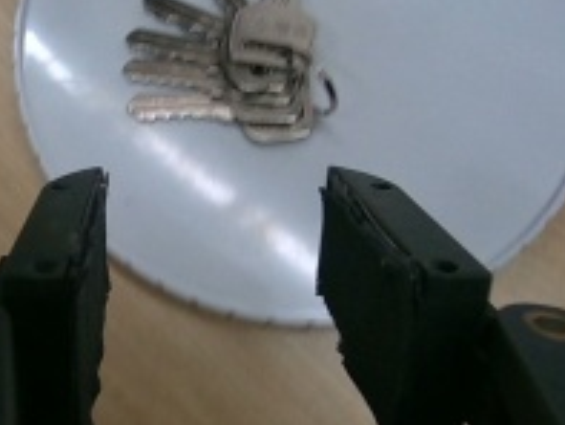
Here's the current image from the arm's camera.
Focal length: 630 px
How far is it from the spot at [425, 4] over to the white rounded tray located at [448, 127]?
39 mm
